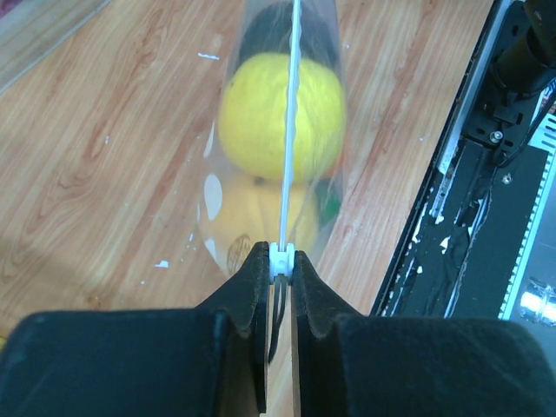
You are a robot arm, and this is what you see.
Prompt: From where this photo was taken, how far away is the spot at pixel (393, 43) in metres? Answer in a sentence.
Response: The camera depth at the spot at pixel (393, 43) is 0.421 m.

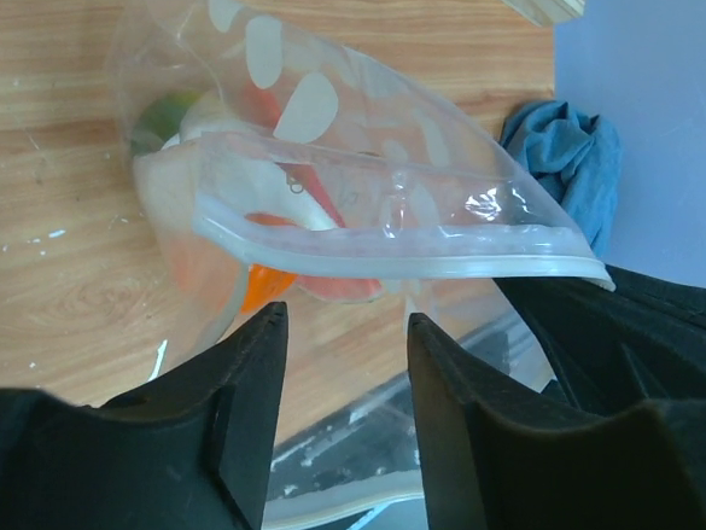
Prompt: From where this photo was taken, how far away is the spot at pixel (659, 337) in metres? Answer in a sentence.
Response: The camera depth at the spot at pixel (659, 337) is 0.116 m.

